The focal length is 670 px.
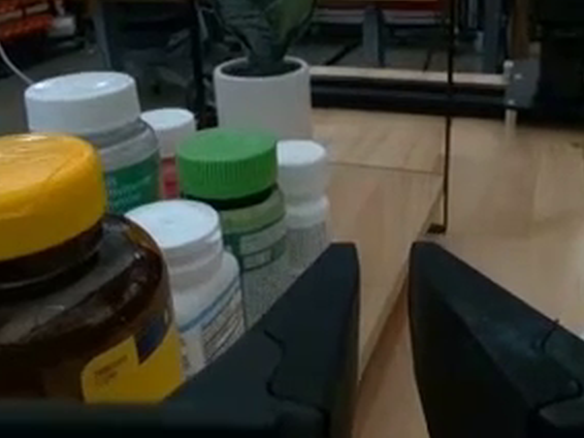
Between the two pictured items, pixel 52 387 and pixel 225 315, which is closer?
pixel 52 387

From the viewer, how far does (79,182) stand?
0.168 m

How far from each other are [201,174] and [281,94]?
401 millimetres

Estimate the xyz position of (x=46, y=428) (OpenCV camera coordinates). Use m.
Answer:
(-0.013, 0.011, 0.037)

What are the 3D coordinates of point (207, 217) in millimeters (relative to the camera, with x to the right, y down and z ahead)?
(-32, -1, 258)

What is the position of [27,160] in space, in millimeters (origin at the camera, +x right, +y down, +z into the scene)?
(-66, -15, 170)

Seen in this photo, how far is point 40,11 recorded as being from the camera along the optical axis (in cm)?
413.5

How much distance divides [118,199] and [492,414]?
27.0 cm

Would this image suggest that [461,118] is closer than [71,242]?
No

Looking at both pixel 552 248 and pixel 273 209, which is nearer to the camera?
pixel 273 209

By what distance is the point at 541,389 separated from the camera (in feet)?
0.204

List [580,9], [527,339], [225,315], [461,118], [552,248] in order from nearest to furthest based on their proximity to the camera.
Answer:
[527,339], [225,315], [552,248], [580,9], [461,118]

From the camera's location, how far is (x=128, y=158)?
0.321 m

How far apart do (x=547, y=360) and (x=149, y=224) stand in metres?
0.201

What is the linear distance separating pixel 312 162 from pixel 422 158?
35.1 centimetres

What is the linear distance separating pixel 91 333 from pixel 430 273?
0.341ft

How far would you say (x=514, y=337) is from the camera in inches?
2.85

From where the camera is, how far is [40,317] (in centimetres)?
16.5

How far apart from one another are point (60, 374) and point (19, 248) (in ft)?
0.105

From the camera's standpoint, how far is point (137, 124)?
329mm

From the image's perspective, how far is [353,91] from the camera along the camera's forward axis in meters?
0.799

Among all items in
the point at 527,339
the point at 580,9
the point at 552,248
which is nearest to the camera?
the point at 527,339

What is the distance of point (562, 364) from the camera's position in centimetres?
6.6
